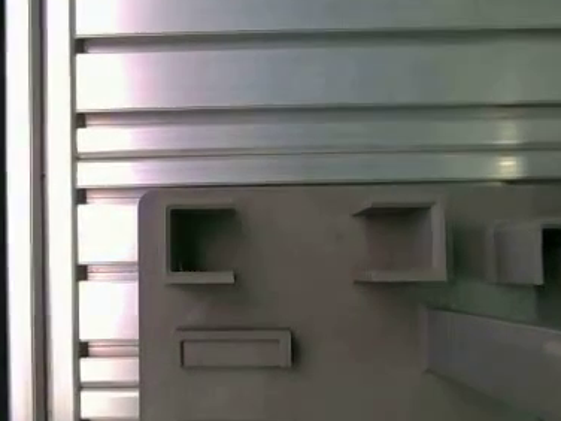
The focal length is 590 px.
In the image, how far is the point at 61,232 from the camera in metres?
0.296

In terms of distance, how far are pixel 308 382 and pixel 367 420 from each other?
0.035 m

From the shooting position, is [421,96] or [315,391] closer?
[315,391]

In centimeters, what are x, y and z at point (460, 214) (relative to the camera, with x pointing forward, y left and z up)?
(31.4, -9.0, -0.2)

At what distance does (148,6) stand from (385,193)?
0.519 ft

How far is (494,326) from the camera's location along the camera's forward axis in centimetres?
23.3

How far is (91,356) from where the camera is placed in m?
0.295

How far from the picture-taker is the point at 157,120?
0.310 m

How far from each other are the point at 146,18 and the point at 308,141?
4.21 inches

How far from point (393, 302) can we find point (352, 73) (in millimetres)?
120

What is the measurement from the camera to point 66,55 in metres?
0.305

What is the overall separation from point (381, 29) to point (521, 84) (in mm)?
79

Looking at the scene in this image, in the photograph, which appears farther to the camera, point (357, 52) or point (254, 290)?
point (357, 52)

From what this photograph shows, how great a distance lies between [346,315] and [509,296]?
8.3 centimetres

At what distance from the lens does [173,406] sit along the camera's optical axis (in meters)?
0.287

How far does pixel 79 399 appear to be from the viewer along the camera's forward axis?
0.292 metres

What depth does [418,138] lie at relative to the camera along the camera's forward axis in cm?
32.2

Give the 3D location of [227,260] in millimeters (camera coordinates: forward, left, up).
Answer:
(298, 27, -25)

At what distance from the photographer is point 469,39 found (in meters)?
0.330

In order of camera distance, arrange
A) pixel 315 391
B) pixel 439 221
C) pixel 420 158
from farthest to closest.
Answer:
pixel 420 158, pixel 315 391, pixel 439 221

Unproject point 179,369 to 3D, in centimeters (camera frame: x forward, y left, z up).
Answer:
(29.0, 5.1, -8.0)

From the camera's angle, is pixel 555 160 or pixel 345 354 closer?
pixel 345 354

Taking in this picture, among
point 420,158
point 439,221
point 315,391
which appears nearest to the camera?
point 439,221
